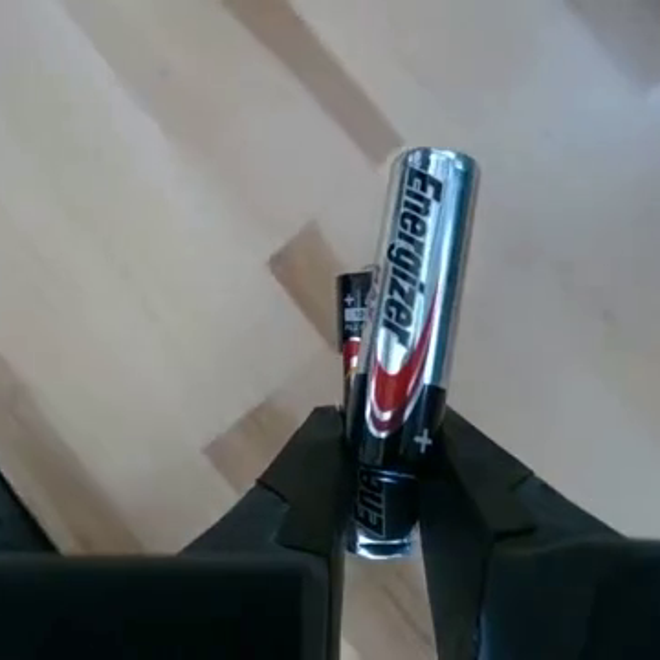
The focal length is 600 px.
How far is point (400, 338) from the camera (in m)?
0.088
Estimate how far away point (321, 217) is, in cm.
14.6
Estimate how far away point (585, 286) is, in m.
0.133
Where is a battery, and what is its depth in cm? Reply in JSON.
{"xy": [395, 413], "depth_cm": 8.8}
